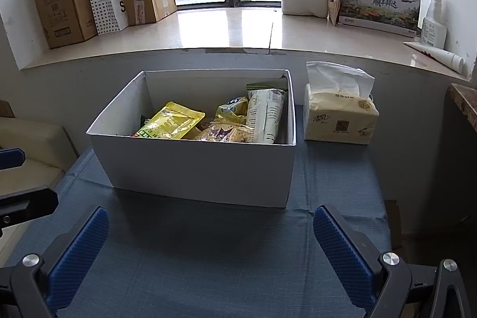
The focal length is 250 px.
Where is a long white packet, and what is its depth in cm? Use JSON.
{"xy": [265, 102], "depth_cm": 38.3}
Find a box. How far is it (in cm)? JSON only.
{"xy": [189, 169], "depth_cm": 31.8}
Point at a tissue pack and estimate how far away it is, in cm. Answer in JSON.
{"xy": [340, 111], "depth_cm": 37.7}
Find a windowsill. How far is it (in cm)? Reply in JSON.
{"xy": [209, 30], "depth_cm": 63.8}
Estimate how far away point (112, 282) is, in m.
0.265
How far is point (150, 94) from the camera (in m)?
0.506
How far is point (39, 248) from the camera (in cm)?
30.2
